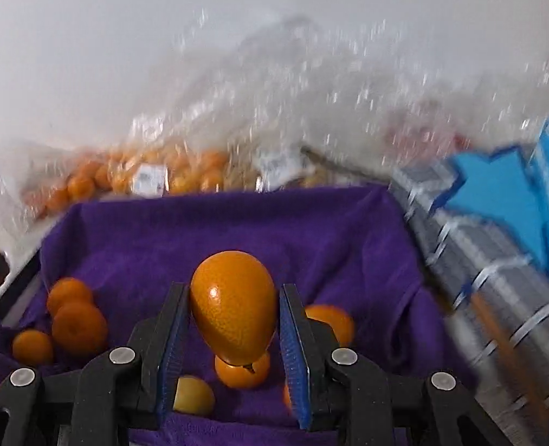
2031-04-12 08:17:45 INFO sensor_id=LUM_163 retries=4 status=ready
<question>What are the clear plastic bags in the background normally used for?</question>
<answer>Holding or carrying items</answer>
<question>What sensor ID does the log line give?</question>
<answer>LUM_163</answer>
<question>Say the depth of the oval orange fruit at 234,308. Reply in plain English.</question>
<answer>It's about 4.1 in away.</answer>
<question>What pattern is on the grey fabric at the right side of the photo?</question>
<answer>Checked, with pale lines</answer>
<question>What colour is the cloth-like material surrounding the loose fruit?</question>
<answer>Purple</answer>
